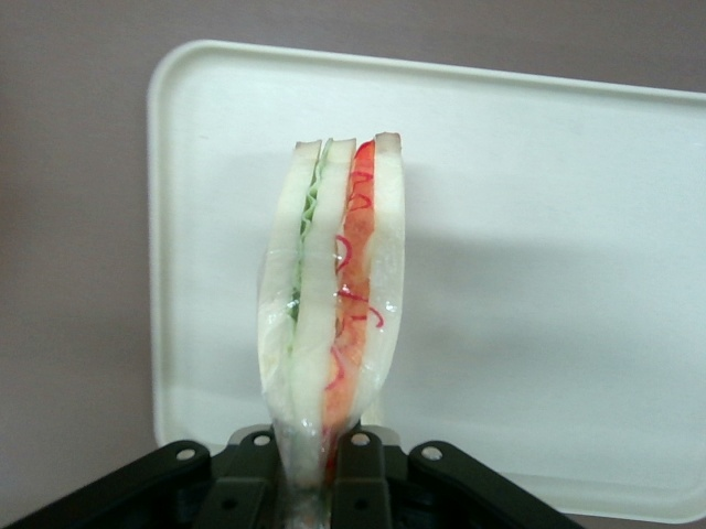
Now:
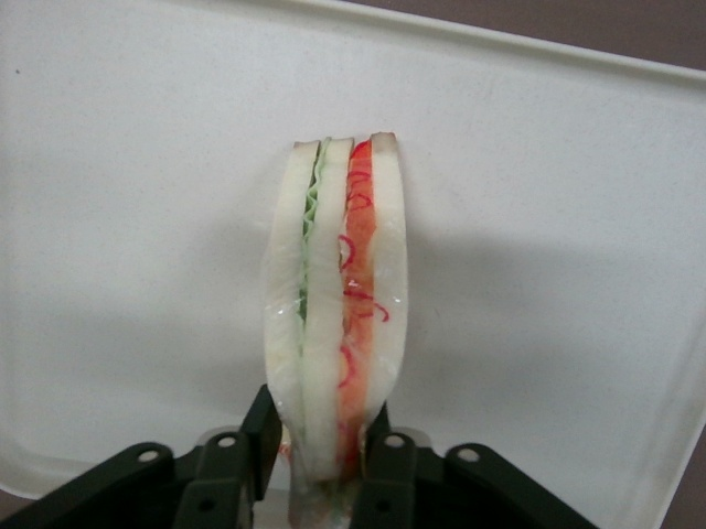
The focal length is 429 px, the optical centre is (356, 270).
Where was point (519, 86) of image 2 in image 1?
[605, 121]
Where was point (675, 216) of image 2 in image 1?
out of view
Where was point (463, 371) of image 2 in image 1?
[562, 356]
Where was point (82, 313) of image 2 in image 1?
[247, 325]
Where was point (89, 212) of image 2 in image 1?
[256, 243]
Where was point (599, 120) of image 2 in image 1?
[673, 143]
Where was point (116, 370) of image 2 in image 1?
hidden
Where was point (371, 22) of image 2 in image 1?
[484, 79]
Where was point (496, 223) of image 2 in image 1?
[588, 231]
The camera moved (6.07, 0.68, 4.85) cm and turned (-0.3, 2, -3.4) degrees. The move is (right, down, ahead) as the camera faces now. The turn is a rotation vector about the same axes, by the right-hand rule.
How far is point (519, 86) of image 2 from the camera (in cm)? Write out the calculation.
In image 1: (605, 121)
Lens distortion: small
Corrected for the turn = (605, 121) rotated by (0.3, -2, 3.4) degrees = (594, 136)
Parallax in x = 594 - 519 = 75 px
Pixels from centre = 594 - 356 = 238 px
Depth = (focal length * move right - pixels from centre * move ahead) / parallax = (429 * 6.07 - 238 * 4.85) / 75 = (2604.03 - 1154.3) / 75 = 1449.73 / 75 = 19.3 cm
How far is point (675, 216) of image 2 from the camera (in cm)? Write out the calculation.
In image 1: out of view, so can't triangulate
Estimated depth: about 20.5 cm
